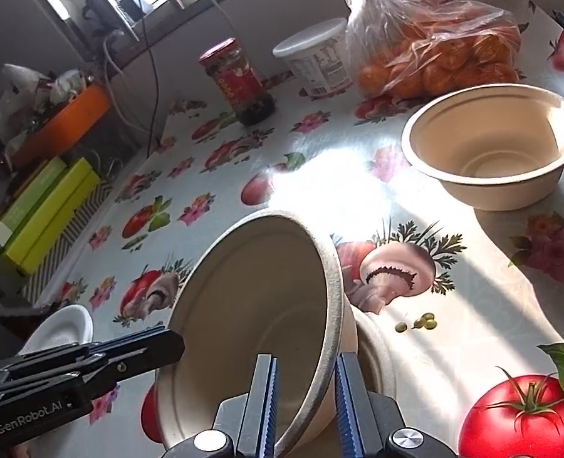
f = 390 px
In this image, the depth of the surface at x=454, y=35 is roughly 33.8 centimetres.
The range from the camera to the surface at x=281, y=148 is 48.3 centimetres.
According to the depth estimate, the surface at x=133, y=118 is 86.9 centimetres from the camera.
